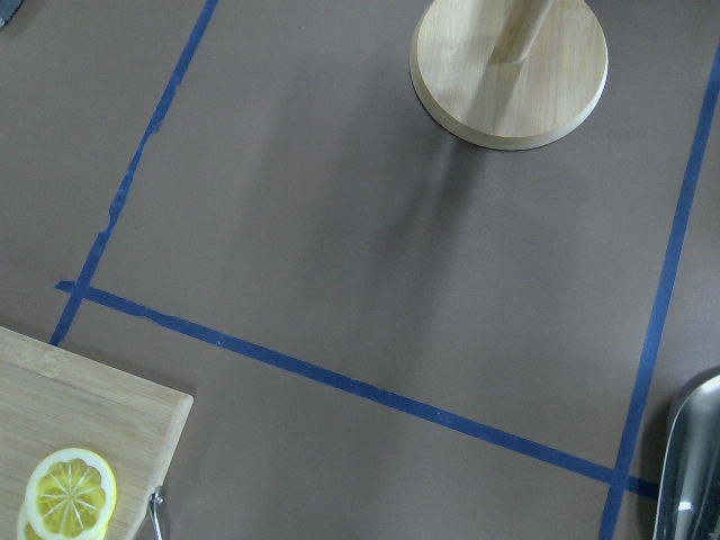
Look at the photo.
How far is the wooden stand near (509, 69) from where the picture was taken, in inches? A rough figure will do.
~16 inches
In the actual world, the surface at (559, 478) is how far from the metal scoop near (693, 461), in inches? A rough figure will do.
~3 inches
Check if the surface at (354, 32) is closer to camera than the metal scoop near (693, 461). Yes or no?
No
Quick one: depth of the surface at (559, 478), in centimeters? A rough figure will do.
~35 centimeters
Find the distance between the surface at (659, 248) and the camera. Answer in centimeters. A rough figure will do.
~38 centimeters
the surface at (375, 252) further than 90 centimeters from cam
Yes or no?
No
